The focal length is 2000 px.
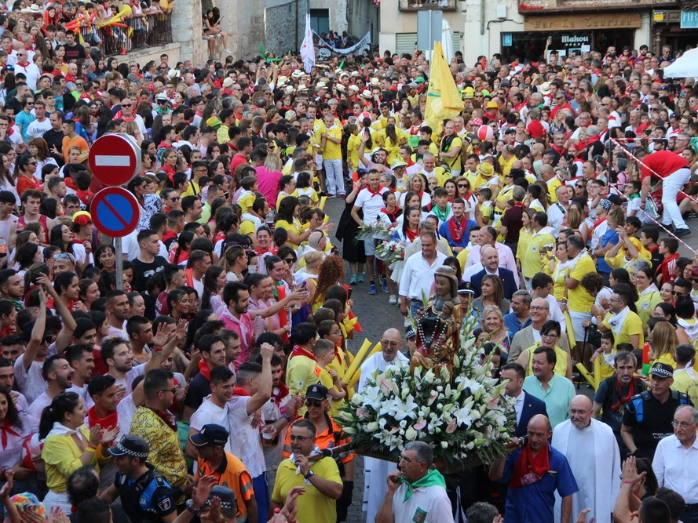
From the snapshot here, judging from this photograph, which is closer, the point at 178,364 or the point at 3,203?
the point at 178,364

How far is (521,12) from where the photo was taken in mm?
68672

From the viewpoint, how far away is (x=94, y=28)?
5252cm

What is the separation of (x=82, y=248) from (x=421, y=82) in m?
32.4

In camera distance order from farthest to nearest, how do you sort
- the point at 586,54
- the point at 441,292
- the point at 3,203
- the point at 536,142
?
the point at 586,54 → the point at 536,142 → the point at 3,203 → the point at 441,292

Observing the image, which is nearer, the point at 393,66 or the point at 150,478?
the point at 150,478

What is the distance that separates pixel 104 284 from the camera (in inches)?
736

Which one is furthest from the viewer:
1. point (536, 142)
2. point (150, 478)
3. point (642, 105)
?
point (642, 105)

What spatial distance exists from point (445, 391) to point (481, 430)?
337 millimetres

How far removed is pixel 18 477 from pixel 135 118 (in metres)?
20.3

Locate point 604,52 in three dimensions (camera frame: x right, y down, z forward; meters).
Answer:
(8.92, -7.33, 70.07)

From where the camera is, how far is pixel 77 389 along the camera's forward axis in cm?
1389

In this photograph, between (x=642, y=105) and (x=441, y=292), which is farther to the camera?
(x=642, y=105)

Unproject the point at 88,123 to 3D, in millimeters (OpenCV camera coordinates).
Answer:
(-3888, -2061, 29875)

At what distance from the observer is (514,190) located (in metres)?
26.0

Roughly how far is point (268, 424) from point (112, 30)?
136ft

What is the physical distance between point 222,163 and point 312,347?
11852 mm

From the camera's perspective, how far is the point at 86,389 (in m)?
14.0

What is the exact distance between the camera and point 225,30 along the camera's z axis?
7778cm

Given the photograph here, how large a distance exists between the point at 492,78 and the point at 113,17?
10.5 metres

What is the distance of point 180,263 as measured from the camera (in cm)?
2061

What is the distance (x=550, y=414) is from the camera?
1541 cm

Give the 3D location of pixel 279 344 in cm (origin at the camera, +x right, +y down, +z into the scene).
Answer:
(-58, 69, 1663)
